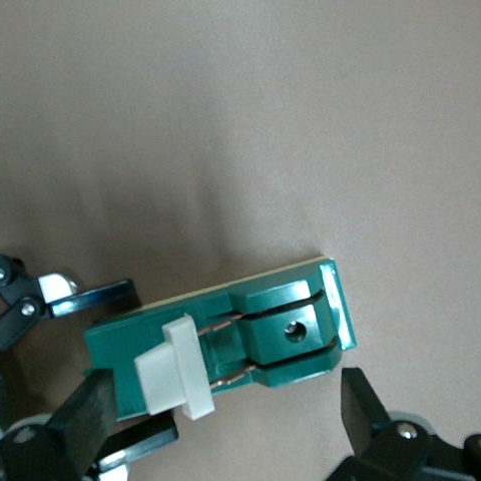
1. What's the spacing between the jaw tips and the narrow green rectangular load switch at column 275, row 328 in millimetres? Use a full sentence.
The gap between the jaw tips and the narrow green rectangular load switch at column 275, row 328 is about 32 mm.
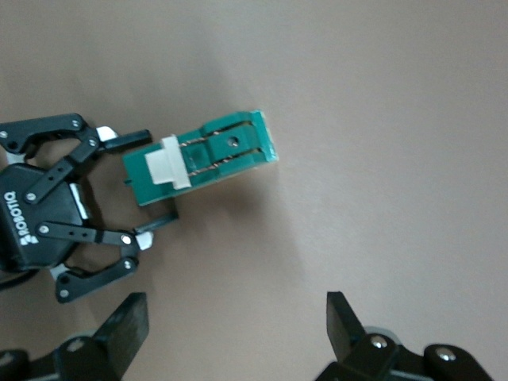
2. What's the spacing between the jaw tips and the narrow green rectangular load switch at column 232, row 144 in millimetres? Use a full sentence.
The gap between the jaw tips and the narrow green rectangular load switch at column 232, row 144 is about 117 mm.
